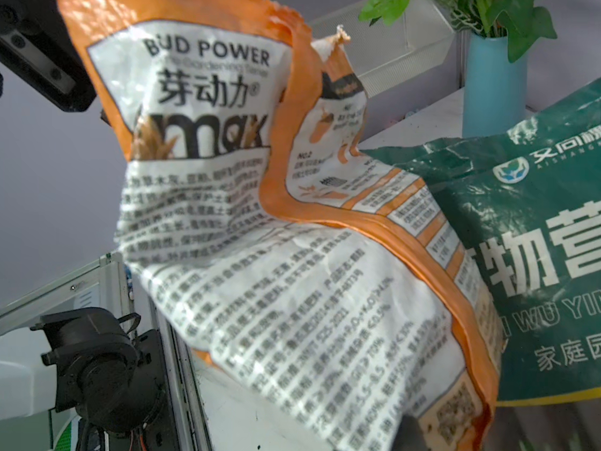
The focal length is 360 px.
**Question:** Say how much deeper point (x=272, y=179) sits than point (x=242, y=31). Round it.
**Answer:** It's 2 cm farther away.

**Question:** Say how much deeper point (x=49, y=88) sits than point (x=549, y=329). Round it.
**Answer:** It's 9 cm farther away.

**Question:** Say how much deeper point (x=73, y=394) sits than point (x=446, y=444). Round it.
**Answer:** It's 31 cm farther away.

